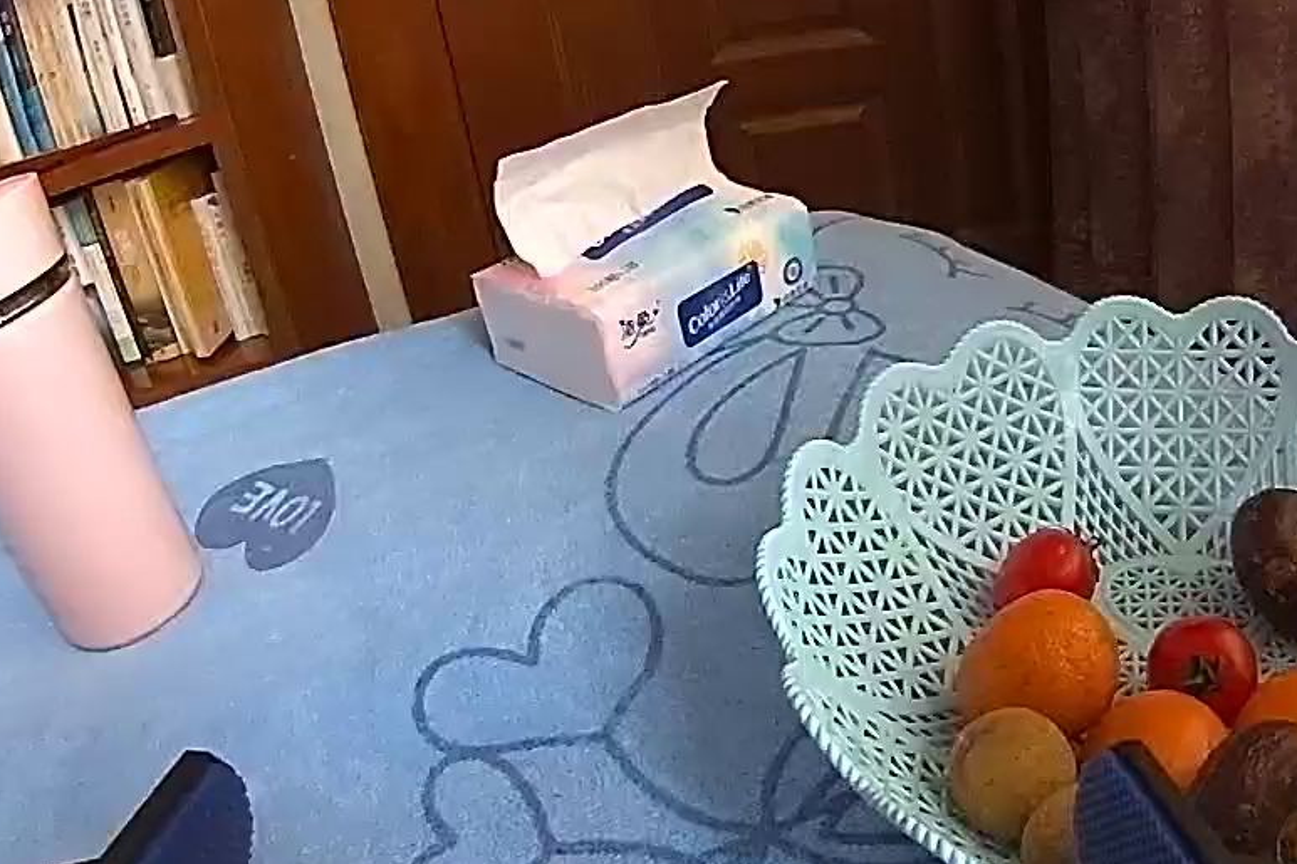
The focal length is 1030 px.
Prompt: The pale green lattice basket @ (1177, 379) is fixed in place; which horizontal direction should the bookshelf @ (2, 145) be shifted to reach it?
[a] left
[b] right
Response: b

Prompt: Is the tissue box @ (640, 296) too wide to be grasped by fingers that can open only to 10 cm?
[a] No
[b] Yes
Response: b

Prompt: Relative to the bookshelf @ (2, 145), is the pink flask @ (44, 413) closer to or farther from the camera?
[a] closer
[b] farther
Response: a

